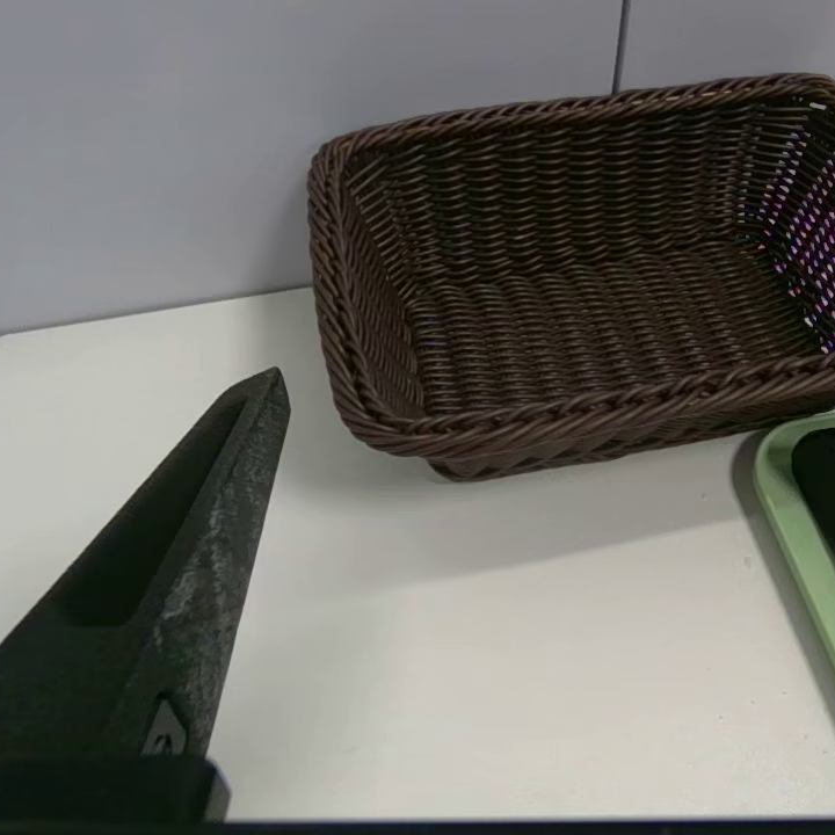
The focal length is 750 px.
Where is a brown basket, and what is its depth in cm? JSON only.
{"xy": [625, 268], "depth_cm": 46.2}
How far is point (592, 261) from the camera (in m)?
0.463
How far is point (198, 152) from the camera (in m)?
0.384
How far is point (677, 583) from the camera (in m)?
0.360
